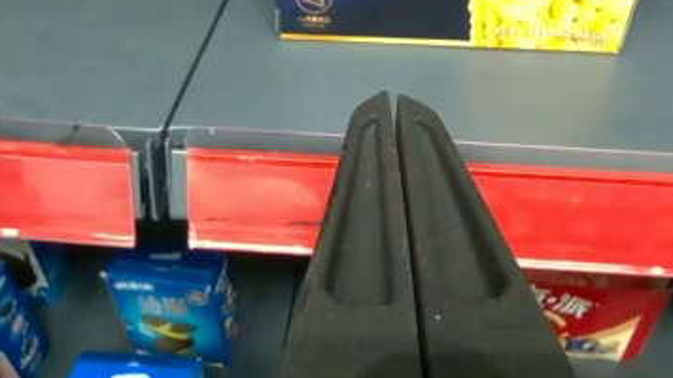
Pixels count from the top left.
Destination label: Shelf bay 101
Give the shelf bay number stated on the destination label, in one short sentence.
The destination is shelf bay 101.
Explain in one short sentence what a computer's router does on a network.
A router forwards data between different networks, such as a home network and the internet.
For the log: distance between the surface at (154, 265) and the red price rail at (602, 203), in cm? Just the number.
42.1
Of the two, the red price rail at (602, 203) and the surface at (596, 55), which one is farther back?
surface at (596, 55)
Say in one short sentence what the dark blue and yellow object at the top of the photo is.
It is a packaged box, apparently of crackers or biscuits.
What is the depth value of the surface at (636, 53), in cm? Just the number.
28.5
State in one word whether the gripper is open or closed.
Closed
How far does the surface at (19, 23) lie from the point of view of this shot, in cm? Just the number.
30.9
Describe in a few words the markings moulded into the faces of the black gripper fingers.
Long recessed grooves
